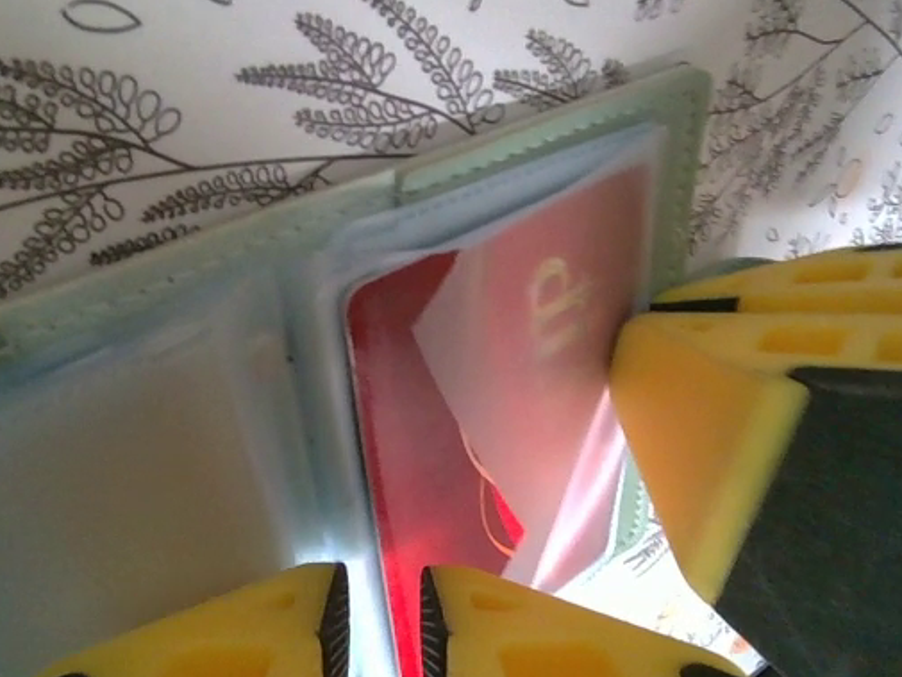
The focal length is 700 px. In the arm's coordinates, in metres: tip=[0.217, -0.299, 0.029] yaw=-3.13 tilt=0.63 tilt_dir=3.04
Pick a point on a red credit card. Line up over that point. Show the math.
Red credit card: pixel (509, 359)
Going straight down, the gripper lands at: (356, 563)
Offset right in the image ≈ 0.028 m
Offset up in the image ≈ 0.024 m
Image right, in the arm's axes = (cos(yaw), sin(yaw)) = (cos(-3.13), sin(-3.13)) = (-1.000, -0.012)
Image up, in the arm's axes = (-sin(yaw), cos(yaw)) = (0.012, -1.000)
Move = offset right × image right + offset up × image up = 0.028 × (-1.000, -0.012) + 0.024 × (0.012, -1.000) = (-0.028, -0.024) m
Target = tip + move = (0.217, -0.299) + (-0.028, -0.024) = (0.189, -0.323) m
Distance to move = √((-0.028)² + (-0.024)²) = 0.037 m
Lined up before the move (within 0.02 m)? 0.037 ≥ 0.02, so no
